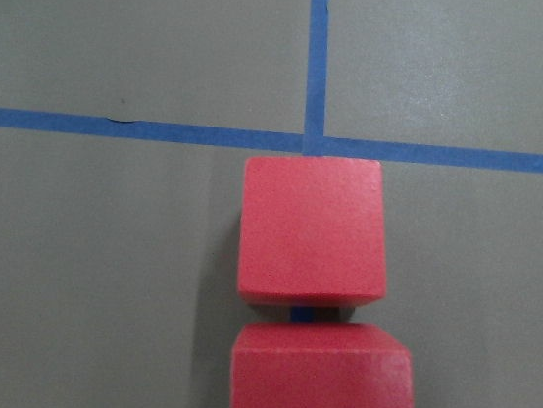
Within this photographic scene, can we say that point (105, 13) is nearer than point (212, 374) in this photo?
No

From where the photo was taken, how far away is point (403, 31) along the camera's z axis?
0.785 ft

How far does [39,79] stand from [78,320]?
0.123 m

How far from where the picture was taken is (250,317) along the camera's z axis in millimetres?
197

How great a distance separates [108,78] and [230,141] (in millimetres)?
72

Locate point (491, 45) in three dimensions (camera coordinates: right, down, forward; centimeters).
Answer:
(11.7, -8.4, 23.7)

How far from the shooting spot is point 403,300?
19.9 centimetres

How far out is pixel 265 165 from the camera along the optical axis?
165 millimetres

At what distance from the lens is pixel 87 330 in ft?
0.642

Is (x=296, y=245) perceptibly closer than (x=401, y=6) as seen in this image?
Yes

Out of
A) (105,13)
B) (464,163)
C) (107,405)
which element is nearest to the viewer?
(107,405)

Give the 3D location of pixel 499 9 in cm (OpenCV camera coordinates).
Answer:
(12.5, -10.7, 24.4)

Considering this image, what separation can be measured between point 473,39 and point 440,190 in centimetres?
8.9

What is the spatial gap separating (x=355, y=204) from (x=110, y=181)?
120 mm

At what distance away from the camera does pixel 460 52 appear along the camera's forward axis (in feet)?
0.773

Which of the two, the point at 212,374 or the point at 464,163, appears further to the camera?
the point at 464,163

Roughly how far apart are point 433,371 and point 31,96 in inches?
9.04

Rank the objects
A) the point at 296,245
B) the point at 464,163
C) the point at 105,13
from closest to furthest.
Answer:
the point at 296,245 < the point at 464,163 < the point at 105,13

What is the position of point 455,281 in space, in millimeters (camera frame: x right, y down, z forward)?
(82, 35, 201)

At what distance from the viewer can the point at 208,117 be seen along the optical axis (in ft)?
0.737

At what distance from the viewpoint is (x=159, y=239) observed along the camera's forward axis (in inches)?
8.14

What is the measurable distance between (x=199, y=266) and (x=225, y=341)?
0.035 meters

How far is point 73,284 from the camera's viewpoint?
20.1 centimetres
